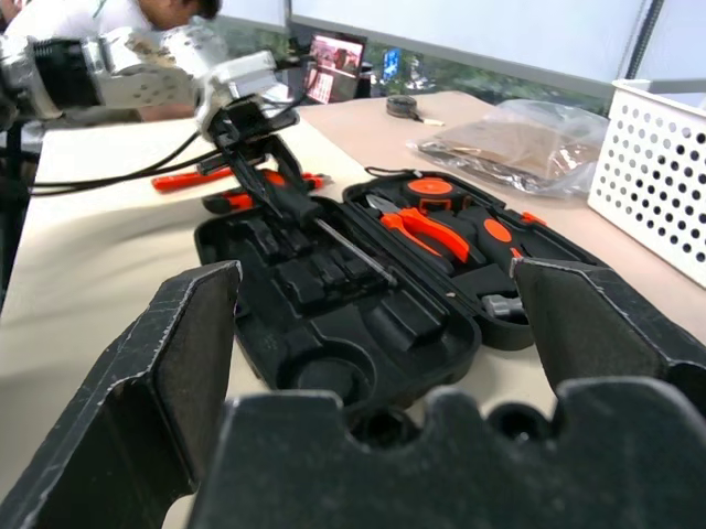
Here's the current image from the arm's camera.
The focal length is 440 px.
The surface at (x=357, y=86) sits 113.9 cm from the camera.
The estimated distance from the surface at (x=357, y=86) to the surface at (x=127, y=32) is 85.1 cm.
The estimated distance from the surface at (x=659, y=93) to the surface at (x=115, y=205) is 58.8 cm.
